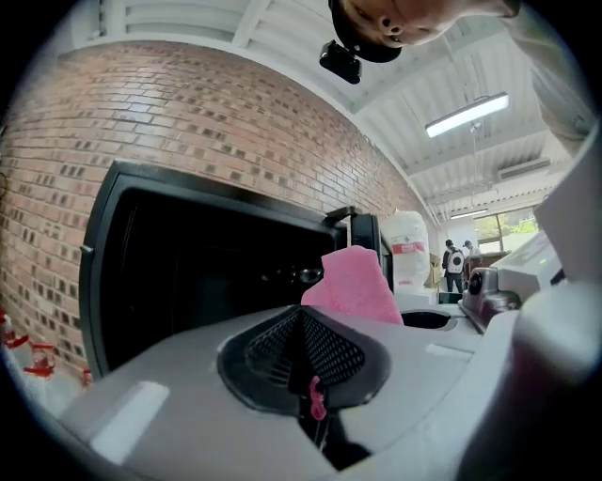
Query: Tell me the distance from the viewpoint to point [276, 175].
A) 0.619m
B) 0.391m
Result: A) 0.619m
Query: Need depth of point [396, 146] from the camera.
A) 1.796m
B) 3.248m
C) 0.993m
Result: A) 1.796m
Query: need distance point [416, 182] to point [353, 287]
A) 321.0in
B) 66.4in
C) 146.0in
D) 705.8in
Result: C) 146.0in
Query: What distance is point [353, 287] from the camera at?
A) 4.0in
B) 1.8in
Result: A) 4.0in
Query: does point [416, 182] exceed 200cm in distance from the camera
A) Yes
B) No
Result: A) Yes
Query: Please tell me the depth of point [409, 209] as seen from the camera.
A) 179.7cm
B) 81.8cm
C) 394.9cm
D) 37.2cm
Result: A) 179.7cm
